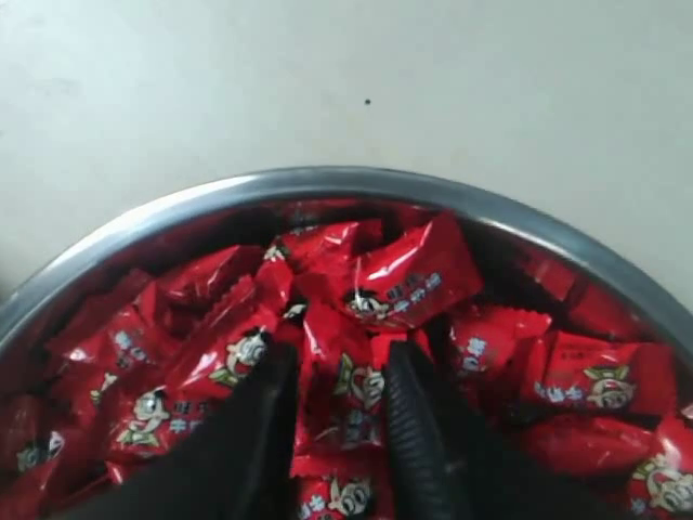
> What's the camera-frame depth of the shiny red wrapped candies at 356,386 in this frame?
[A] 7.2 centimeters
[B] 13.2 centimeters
B
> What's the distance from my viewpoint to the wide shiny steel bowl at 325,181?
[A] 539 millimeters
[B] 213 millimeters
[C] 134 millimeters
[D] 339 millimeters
C
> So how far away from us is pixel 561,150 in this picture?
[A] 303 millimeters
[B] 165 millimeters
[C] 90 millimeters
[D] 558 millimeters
B
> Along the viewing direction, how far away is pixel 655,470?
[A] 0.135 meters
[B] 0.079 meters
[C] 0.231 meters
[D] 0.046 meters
A
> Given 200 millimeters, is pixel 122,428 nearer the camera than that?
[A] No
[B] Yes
B
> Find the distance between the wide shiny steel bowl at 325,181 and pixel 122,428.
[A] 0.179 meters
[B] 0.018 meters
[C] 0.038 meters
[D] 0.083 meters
D
